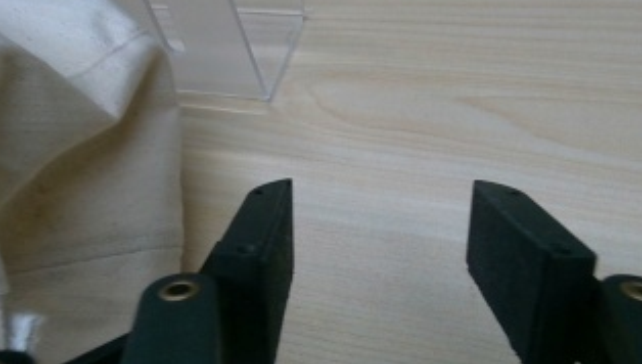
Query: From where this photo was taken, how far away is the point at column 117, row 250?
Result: 13.7 centimeters.
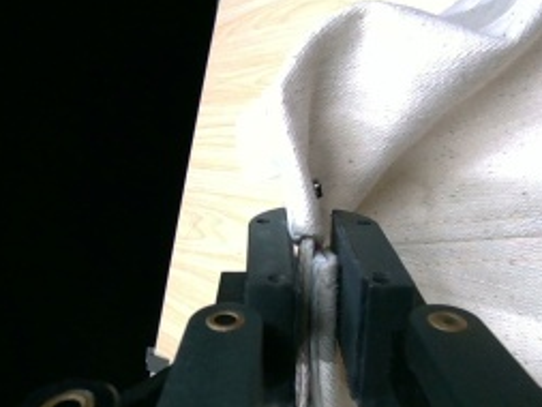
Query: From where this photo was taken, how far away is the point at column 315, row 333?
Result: 9.4 centimeters.
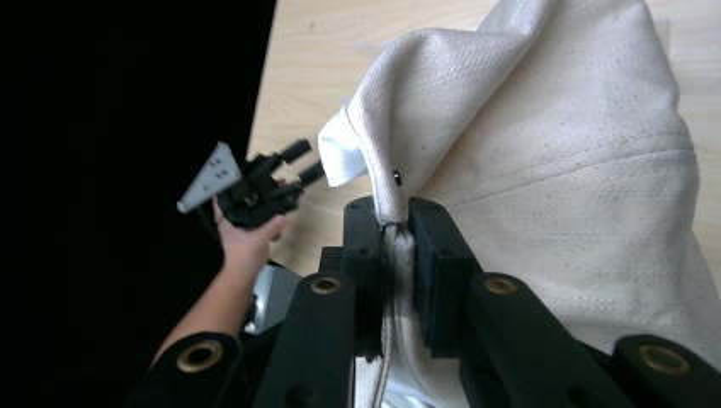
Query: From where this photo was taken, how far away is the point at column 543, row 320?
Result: 6.4 centimeters.
